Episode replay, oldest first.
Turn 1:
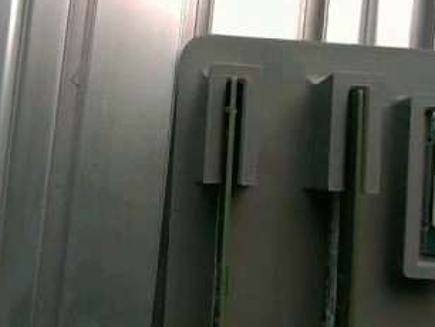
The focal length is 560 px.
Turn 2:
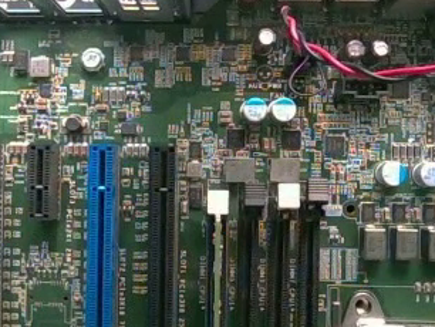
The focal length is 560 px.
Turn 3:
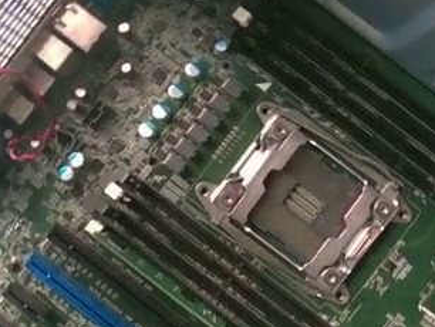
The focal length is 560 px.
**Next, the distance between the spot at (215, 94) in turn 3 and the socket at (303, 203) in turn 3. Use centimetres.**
7.8 centimeters.

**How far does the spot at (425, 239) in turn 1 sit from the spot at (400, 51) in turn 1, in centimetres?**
6.3 centimeters.

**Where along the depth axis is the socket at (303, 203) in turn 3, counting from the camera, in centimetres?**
31.4 centimeters.

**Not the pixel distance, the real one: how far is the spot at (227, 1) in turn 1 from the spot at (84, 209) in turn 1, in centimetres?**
8.6 centimeters.

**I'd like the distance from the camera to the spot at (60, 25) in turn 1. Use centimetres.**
19.0 centimeters.

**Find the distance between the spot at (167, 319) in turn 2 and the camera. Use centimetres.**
19.0 centimeters.

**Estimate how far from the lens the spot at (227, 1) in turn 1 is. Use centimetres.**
19.4 centimeters.

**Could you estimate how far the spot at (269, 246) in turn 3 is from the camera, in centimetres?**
30.8 centimeters.

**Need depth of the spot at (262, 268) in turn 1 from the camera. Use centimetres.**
18.5 centimeters.

